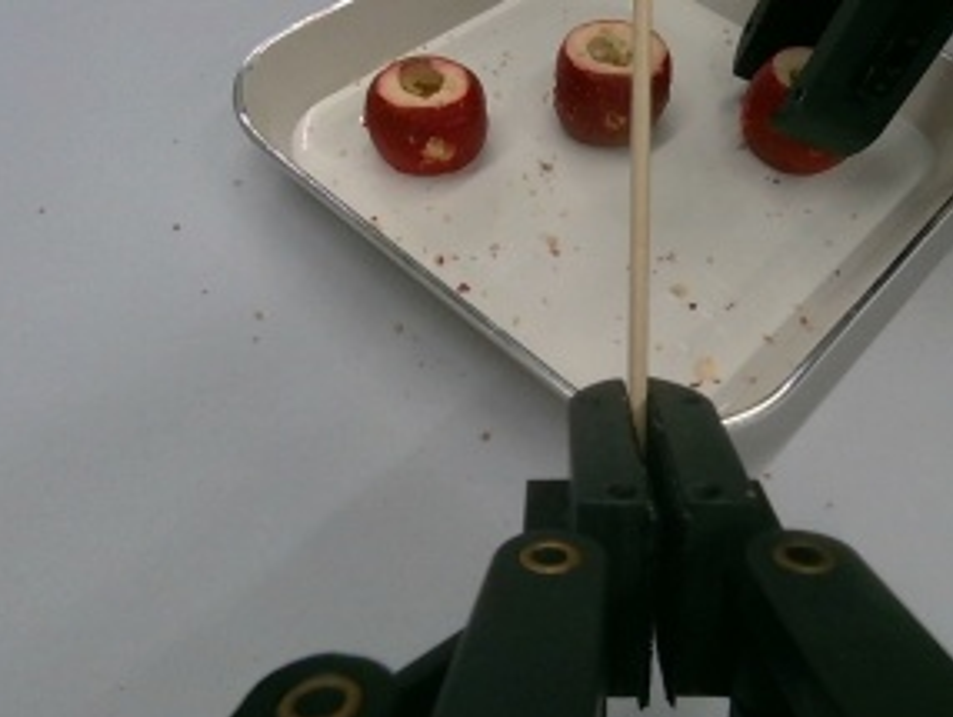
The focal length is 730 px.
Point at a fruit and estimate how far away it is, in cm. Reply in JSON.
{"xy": [424, 108], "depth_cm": 16.4}
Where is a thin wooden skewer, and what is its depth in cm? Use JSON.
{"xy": [641, 421], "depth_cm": 9.5}
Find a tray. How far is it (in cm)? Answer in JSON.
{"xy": [791, 258], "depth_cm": 17.3}
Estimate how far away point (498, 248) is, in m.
0.17
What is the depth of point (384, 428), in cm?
14.6
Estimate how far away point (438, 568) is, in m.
0.13
